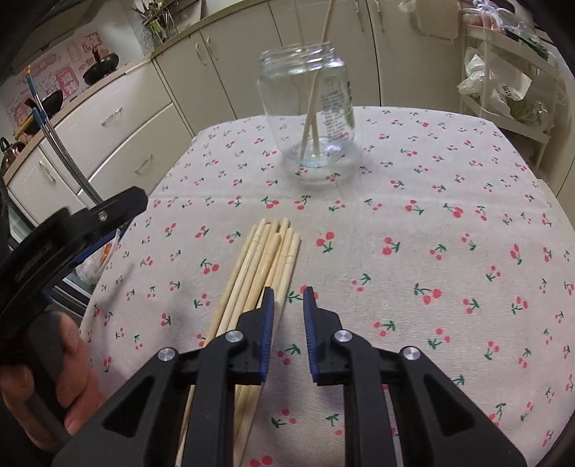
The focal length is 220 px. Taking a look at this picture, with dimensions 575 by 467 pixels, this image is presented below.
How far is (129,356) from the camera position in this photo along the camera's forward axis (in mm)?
129

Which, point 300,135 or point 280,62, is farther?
point 300,135

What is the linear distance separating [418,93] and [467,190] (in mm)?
796

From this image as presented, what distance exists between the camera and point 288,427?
8.8 centimetres

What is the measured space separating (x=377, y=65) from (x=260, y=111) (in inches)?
24.36

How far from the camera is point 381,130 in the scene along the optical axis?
0.227 meters

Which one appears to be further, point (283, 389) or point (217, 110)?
point (217, 110)

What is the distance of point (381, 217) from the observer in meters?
0.156

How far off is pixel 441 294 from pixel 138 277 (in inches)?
9.88

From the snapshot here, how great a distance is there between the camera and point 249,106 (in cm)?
96.8

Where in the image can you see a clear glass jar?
(308, 108)

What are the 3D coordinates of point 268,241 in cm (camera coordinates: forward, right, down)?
(16.4, -1.6, 0.1)

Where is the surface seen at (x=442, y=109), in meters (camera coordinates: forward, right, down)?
(0.618, 0.622, -0.533)

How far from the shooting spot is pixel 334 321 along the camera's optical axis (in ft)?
0.286

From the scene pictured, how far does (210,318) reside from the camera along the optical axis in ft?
0.459

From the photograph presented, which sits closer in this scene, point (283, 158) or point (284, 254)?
point (284, 254)

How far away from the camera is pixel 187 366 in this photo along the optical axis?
0.063 m

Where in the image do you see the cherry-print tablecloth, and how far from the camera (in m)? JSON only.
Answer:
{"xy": [430, 251], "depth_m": 0.129}

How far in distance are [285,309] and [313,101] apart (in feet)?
0.517
